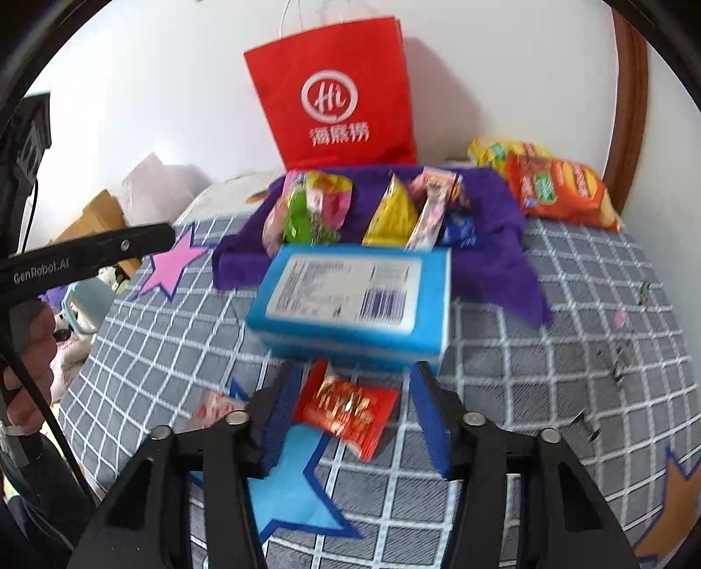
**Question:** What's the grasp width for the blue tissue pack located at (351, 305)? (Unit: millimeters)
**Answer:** Maybe 102 millimeters.

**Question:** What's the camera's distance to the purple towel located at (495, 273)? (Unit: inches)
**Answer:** Looks like 8.5 inches.

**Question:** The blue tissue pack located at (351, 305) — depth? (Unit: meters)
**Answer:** The blue tissue pack located at (351, 305) sits about 0.192 meters away.

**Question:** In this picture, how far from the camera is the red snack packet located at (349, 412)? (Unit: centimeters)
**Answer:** It's about 18.6 centimeters away.

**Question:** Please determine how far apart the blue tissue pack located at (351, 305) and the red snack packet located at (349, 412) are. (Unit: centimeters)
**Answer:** Estimated: 7.9 centimeters.

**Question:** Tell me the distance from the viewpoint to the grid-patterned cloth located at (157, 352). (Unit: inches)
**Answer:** It's 10.5 inches away.

